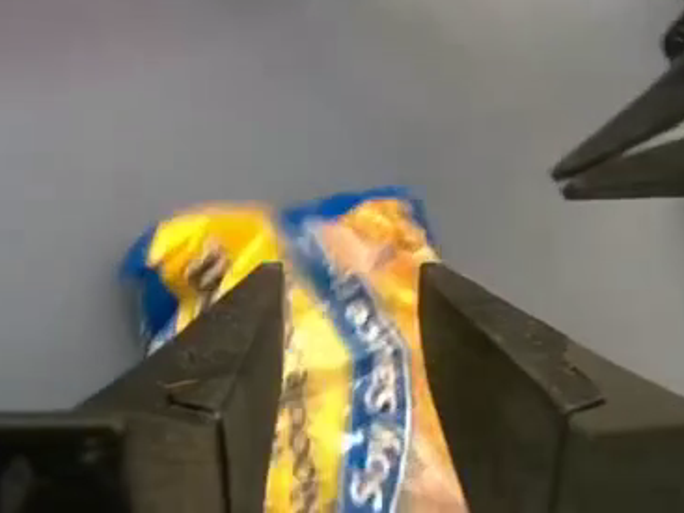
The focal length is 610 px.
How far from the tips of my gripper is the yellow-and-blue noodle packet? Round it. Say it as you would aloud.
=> three inches
